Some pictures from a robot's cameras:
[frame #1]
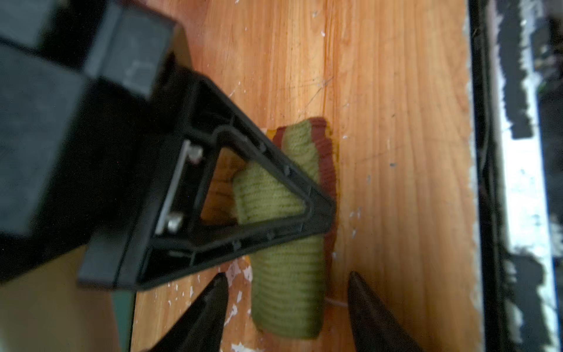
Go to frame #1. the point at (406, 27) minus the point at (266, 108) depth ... -61 mm
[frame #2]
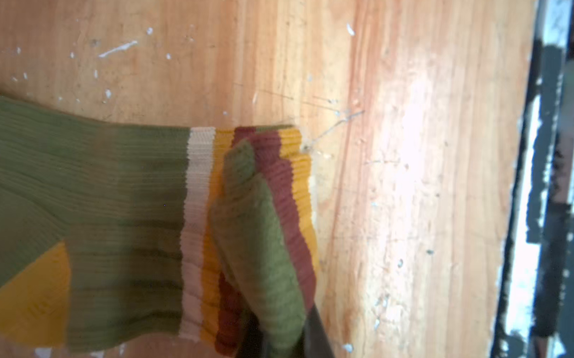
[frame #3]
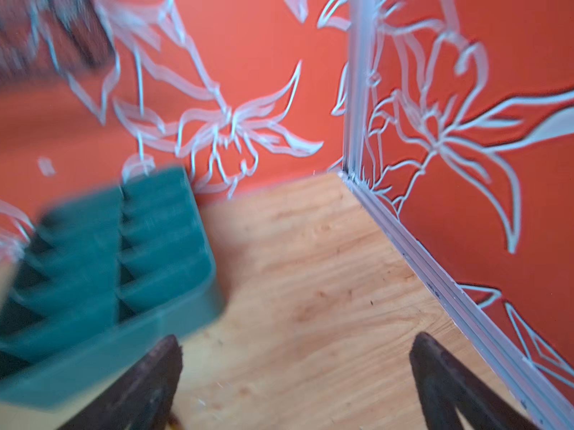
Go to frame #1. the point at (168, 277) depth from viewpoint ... 62 mm
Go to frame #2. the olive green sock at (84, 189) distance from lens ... 113 mm
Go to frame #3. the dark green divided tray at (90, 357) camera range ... 260 mm
